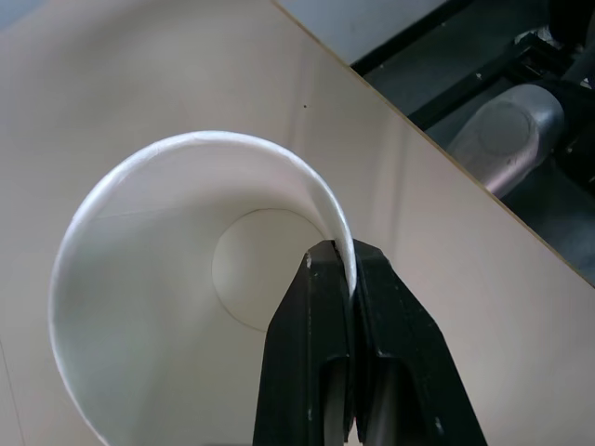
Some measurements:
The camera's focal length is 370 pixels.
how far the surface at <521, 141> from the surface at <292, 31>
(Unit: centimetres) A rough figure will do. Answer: 28 centimetres
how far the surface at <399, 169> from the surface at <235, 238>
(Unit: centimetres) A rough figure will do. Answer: 18 centimetres
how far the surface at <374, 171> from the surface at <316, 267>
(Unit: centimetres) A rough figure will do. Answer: 23 centimetres
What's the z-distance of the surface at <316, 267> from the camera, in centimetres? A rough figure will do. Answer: 7 centimetres
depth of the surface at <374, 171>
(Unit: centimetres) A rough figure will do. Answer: 29 centimetres
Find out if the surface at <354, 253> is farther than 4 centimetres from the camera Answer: yes
